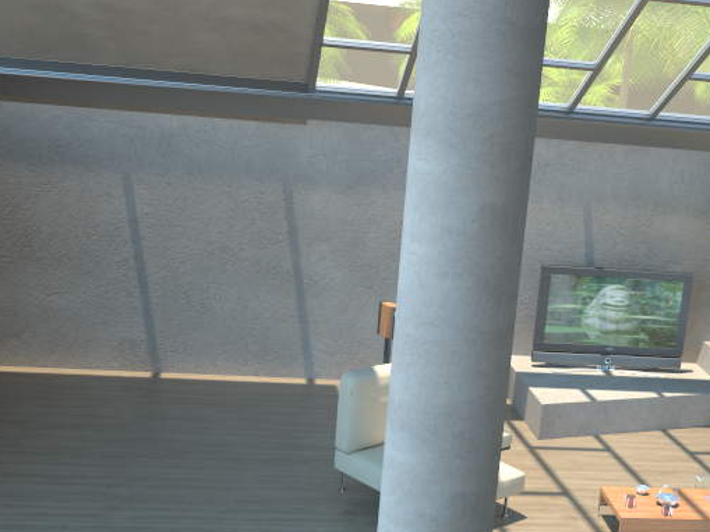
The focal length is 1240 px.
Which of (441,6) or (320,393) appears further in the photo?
(320,393)

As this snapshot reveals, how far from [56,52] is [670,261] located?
20.7ft

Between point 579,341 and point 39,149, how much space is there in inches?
217

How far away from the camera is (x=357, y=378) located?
31.1 feet

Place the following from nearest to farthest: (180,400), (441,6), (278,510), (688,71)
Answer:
(441,6), (278,510), (688,71), (180,400)

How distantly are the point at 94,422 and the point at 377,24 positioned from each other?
14.1 feet

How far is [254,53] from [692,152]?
4765 mm

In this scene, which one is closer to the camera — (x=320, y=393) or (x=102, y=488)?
(x=102, y=488)

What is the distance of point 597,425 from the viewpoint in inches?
452

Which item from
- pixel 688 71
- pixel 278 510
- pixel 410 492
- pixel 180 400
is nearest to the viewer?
pixel 410 492

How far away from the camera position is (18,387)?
38.7 feet

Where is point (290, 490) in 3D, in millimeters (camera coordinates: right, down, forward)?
(-501, 1776, 9797)

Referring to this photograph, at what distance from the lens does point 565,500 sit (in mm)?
9915

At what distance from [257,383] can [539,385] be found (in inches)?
110

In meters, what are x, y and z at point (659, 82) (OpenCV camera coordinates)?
(2.57, -1.56, 10.34)

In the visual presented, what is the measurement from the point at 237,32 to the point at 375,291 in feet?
11.4

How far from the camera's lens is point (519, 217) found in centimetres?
374

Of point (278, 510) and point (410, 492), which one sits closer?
point (410, 492)

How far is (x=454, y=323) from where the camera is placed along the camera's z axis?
12.2 feet

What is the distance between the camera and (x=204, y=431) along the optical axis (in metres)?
11.0

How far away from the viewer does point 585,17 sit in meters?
9.29

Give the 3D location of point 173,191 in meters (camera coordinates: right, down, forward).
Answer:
(-1.72, -0.71, 12.13)

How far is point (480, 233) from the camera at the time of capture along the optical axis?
3669 mm
